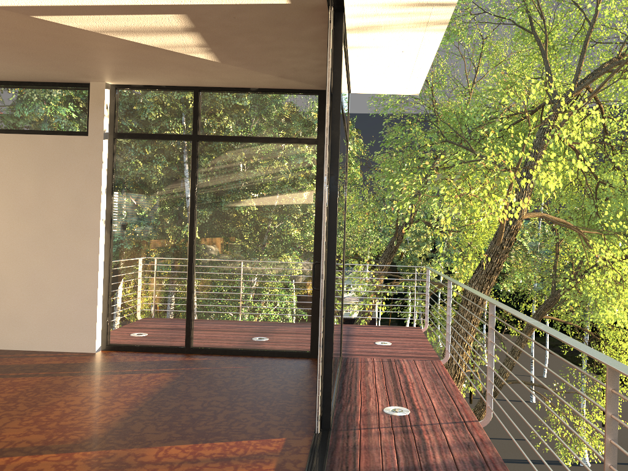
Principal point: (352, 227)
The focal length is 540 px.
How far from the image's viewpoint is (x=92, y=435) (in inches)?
119

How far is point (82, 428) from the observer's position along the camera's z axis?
3099mm

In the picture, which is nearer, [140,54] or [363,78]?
[140,54]

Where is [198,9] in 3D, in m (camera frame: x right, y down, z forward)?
(-0.85, -1.21, 3.00)

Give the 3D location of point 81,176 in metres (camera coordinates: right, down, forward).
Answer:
(-2.48, -0.47, 4.96)

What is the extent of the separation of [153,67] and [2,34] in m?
1.09

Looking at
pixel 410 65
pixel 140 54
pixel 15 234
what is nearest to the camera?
pixel 140 54

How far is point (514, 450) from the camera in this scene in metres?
29.1

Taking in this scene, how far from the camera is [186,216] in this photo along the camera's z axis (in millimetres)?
5045

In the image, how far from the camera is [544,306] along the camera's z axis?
544 inches

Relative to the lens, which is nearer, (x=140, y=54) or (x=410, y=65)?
(x=140, y=54)

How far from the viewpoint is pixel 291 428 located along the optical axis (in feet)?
10.5

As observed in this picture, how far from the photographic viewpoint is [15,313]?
495 centimetres

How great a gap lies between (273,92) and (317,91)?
41cm

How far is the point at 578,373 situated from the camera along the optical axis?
52058 mm

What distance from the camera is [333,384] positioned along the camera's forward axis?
11.9 ft

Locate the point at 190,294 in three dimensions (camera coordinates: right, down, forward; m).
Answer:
(-1.50, 0.62, 5.03)

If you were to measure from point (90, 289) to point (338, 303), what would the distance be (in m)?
2.46

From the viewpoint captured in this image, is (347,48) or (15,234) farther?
(15,234)

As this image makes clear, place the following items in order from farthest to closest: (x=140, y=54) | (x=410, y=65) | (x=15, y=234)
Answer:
(x=15, y=234) → (x=410, y=65) → (x=140, y=54)

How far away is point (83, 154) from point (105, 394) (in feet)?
7.58

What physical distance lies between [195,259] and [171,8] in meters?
2.61

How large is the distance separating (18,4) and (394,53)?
2.51 metres
